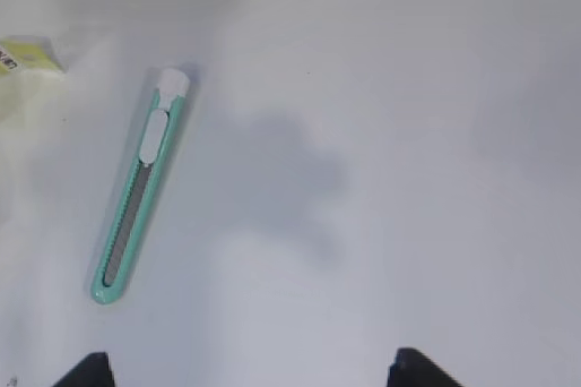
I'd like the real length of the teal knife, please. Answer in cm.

About 12.7 cm.

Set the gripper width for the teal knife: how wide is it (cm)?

Roughly 1.6 cm.

